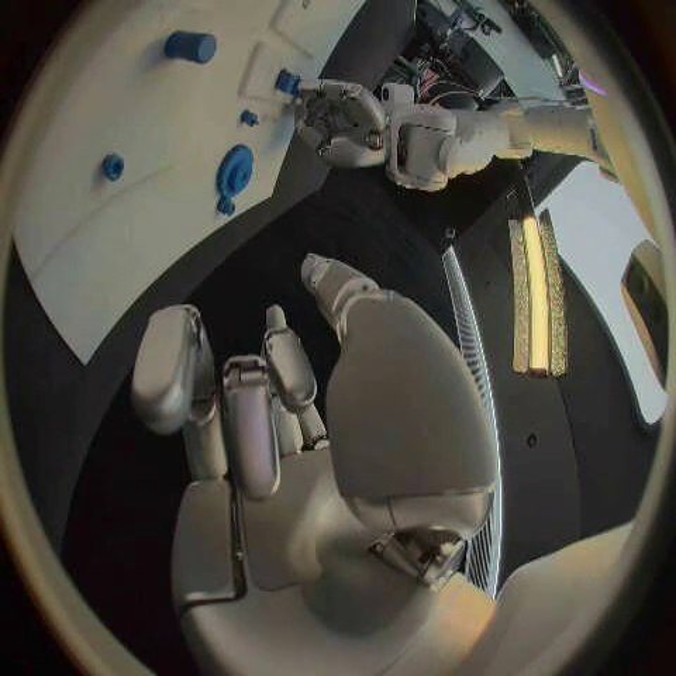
Query: Could you estimate how far the spot at pixel 496,247 is from the camera?
A. 1.59 m B. 0.99 m
Result: A. 1.59 m
Query: Which is closest to the camera between the spot at pixel 490,340 and the spot at pixel 451,241?
A. the spot at pixel 490,340 B. the spot at pixel 451,241
Result: A. the spot at pixel 490,340
Query: For this image, determine the depth of the spot at pixel 396,247.
A. 0.49 m B. 0.26 m C. 0.92 m D. 1.71 m
Result: D. 1.71 m
Query: Say which is nearer to the lens: the spot at pixel 431,262 or the spot at pixel 216,185.
A. the spot at pixel 431,262 B. the spot at pixel 216,185
Result: B. the spot at pixel 216,185
Query: If I'm looking through this camera, how far away is the spot at pixel 252,137?
A. 0.27 m B. 0.13 m C. 0.19 m D. 0.09 m
Result: C. 0.19 m
Query: What's the distance between the spot at pixel 252,137 and the spot at pixel 396,247?
A. 1.12 m B. 1.76 m
Result: B. 1.76 m
